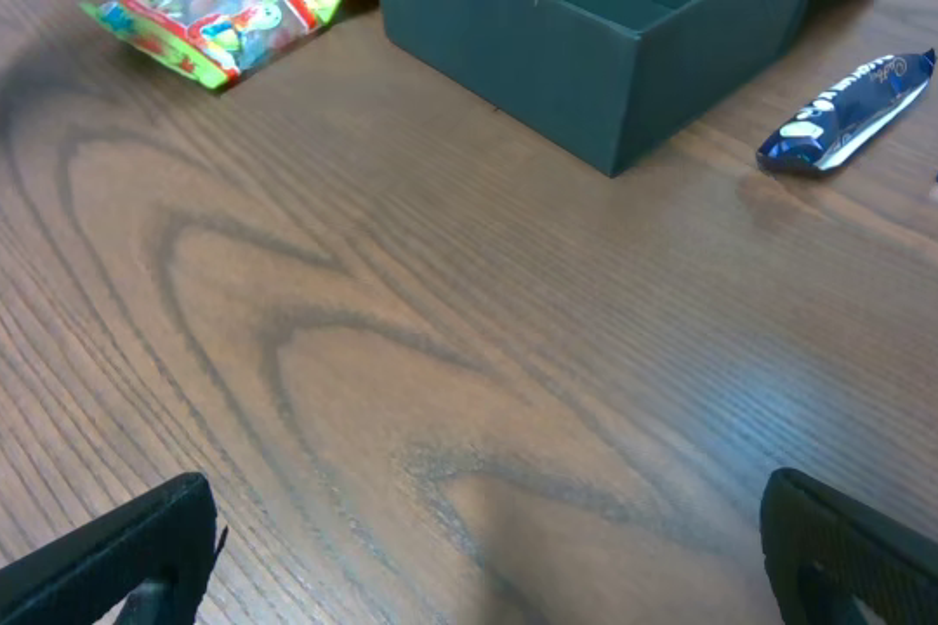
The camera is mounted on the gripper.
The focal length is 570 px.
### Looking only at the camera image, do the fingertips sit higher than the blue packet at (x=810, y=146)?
no

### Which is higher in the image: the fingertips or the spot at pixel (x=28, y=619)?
the fingertips

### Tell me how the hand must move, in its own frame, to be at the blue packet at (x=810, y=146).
right: 6 in; up: 1 in; forward: 9 in

